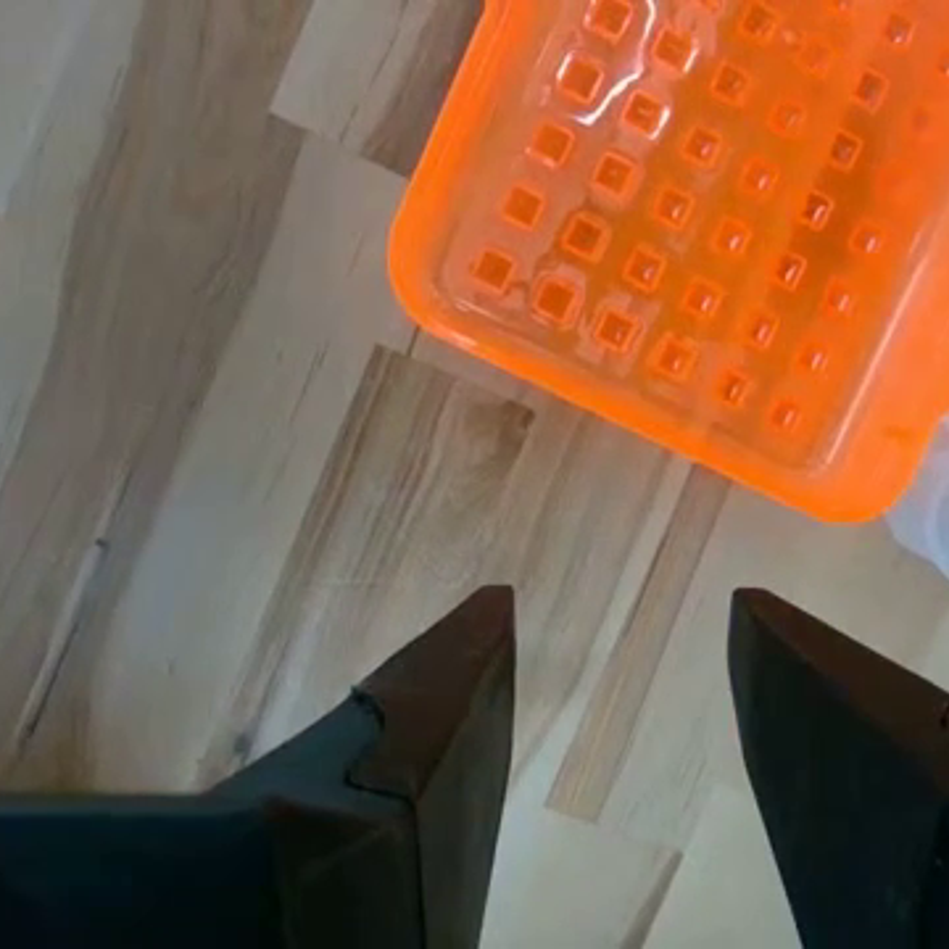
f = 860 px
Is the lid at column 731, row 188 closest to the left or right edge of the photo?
right
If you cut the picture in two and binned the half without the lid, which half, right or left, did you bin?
left
